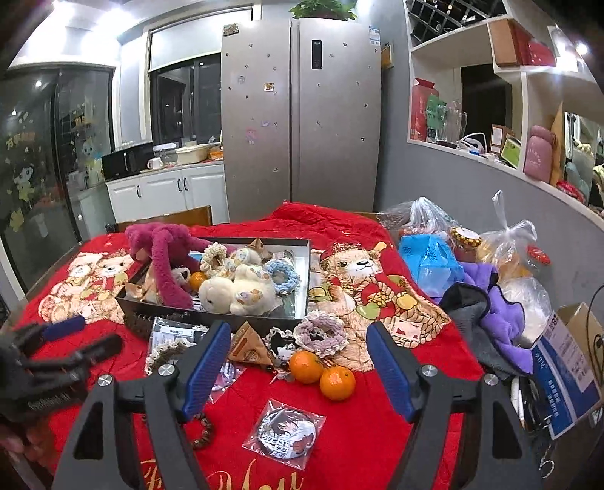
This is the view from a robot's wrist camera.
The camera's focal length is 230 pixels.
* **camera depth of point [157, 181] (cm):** 158
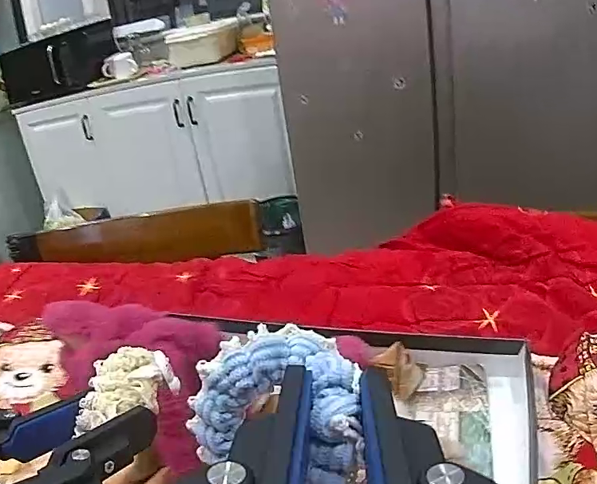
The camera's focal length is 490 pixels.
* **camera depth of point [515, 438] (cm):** 29
